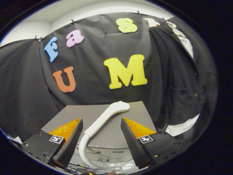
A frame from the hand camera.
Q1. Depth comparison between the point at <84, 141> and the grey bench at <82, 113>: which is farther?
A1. grey bench at <82, 113>

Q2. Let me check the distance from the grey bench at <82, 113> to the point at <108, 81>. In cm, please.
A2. 43.5

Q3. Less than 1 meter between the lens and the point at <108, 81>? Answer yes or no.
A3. Yes

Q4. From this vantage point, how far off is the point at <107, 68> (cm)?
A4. 67.8

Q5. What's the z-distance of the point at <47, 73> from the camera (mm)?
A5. 632

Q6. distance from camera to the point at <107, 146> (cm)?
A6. 17.0

